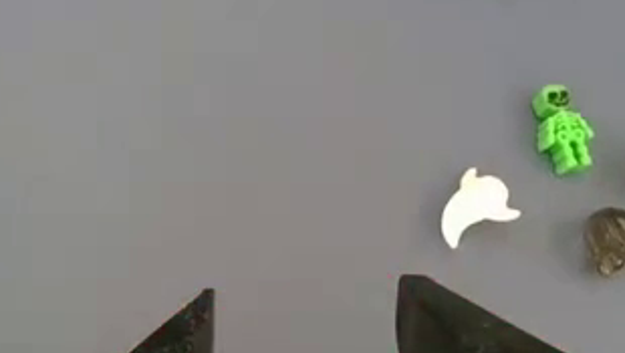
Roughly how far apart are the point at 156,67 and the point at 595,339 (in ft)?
0.63

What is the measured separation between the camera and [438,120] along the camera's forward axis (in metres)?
0.27

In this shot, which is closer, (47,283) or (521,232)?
(47,283)

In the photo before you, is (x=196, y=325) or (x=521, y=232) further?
(x=521, y=232)

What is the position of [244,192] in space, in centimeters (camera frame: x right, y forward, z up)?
(-2.5, 24.1, -0.6)

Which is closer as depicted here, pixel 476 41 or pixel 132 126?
pixel 132 126

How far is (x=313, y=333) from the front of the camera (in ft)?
0.74

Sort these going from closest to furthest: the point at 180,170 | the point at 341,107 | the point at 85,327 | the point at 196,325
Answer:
the point at 196,325 < the point at 85,327 < the point at 180,170 < the point at 341,107

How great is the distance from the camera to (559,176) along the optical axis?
0.873 feet

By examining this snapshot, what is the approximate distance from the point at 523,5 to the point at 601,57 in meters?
0.04

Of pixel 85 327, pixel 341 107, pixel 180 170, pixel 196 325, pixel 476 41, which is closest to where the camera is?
pixel 196 325

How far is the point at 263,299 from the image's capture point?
22.8 cm

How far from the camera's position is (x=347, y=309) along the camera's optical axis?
0.23 metres

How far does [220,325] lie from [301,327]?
2.8cm

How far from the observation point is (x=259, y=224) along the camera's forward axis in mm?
238

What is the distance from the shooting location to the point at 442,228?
25.0 cm

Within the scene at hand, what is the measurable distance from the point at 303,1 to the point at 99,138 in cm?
10.3

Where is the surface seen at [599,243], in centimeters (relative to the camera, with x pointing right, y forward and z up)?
(10.2, 24.6, -2.4)

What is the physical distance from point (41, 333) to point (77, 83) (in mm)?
96

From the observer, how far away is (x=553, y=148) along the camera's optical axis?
0.870ft

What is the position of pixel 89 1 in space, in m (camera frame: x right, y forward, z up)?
(-0.091, 0.260, 0.072)

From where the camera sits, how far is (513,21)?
290 millimetres

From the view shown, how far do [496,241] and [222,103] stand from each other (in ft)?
0.38
